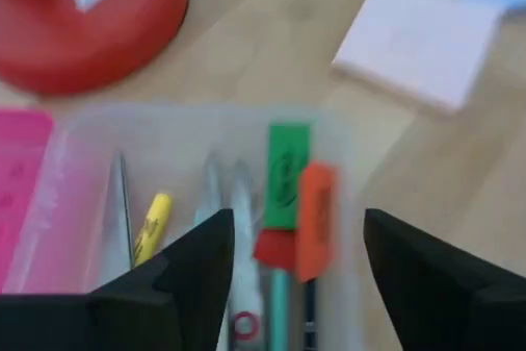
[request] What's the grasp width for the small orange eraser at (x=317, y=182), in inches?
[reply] Close to 0.6 inches.
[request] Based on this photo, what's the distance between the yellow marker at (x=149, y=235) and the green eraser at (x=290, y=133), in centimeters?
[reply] It's about 8.1 centimeters.
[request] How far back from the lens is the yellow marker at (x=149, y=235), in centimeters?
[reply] 15.6 centimeters, roughly.
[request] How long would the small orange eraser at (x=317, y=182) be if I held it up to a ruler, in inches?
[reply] close to 1.9 inches
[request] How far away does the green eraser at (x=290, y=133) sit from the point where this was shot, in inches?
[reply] Its depth is about 6.1 inches.
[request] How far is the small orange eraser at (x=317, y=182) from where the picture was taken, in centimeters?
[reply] Roughly 14.3 centimeters from the viewpoint.
